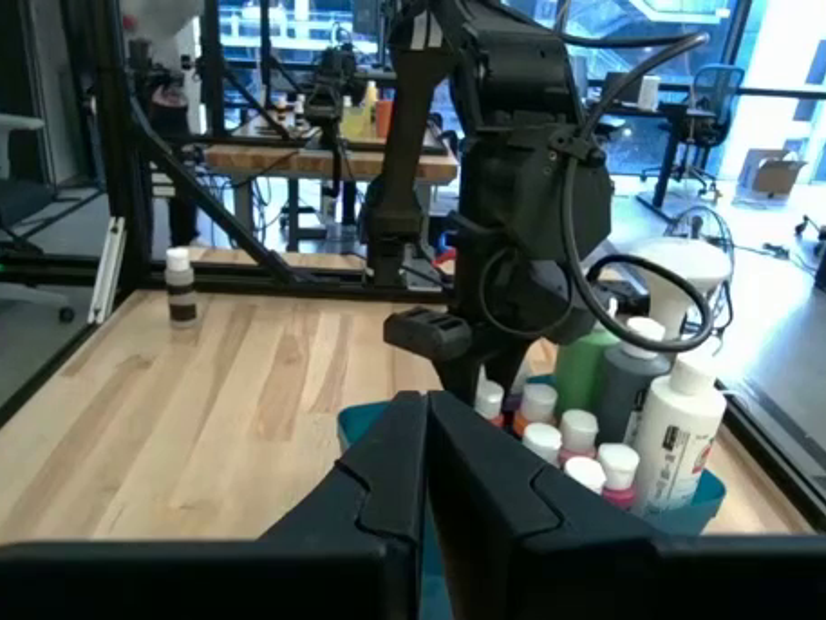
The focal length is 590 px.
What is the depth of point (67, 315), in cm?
238.6
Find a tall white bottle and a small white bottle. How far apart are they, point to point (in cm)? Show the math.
Tall white bottle: pixel (682, 414), depth ≈ 39.3 cm
Small white bottle: pixel (541, 434), depth ≈ 41.5 cm
Offset across the image ≈ 9.1 cm
Depth offset = 41.5 - 39.3 = 2.2 cm
Distance = √(offset across the image² + depth offset²) = √(9.1² + 2.2²) = 9.4 cm
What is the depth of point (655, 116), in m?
3.904
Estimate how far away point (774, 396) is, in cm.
209.9
